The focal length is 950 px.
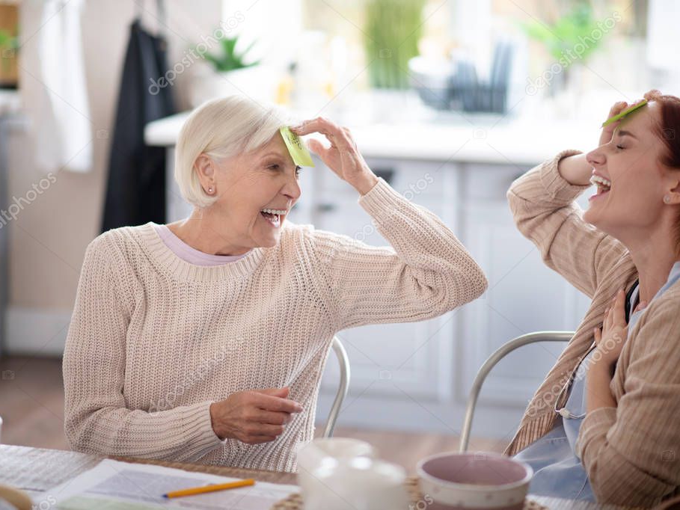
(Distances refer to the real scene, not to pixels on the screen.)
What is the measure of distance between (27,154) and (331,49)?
1.27 meters

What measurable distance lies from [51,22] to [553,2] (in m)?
1.87

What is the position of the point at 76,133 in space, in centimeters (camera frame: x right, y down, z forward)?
(-98, -45, 356)

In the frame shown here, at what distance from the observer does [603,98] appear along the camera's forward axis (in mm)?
3543

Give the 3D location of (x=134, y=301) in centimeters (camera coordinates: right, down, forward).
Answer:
(-36, 8, 168)

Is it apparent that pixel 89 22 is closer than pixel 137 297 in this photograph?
No

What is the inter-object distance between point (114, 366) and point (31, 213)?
238cm

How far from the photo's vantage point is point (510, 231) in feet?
9.78

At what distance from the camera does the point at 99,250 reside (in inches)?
67.2

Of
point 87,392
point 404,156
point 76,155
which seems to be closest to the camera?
point 87,392

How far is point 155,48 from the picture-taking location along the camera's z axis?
3.52m

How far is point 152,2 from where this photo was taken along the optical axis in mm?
3596

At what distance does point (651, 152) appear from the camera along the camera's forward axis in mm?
1548

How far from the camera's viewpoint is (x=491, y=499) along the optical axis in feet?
3.18

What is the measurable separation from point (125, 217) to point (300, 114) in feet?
2.47

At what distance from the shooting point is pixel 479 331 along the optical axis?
3056mm

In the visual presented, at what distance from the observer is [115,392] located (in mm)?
1628

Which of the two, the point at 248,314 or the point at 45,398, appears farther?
the point at 45,398

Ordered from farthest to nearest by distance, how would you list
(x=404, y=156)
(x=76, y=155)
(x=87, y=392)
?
(x=76, y=155)
(x=404, y=156)
(x=87, y=392)

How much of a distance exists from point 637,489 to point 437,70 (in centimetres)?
257

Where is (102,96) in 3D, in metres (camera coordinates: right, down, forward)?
(-0.93, -0.62, 3.74)

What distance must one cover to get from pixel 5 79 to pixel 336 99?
1.34m

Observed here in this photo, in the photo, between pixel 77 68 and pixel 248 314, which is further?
pixel 77 68
